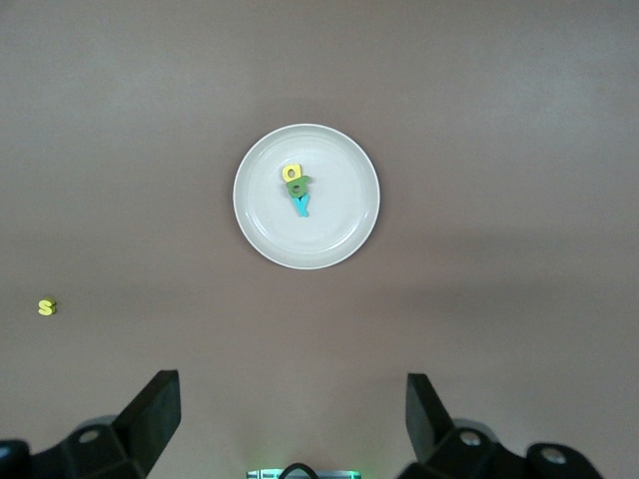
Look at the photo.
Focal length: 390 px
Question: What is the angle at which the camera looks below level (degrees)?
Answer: About 77 deg

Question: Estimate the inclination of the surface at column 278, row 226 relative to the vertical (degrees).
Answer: About 87 deg

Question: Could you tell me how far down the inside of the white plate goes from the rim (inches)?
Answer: About 0.8 in

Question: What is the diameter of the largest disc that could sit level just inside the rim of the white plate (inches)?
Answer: About 7.1 in

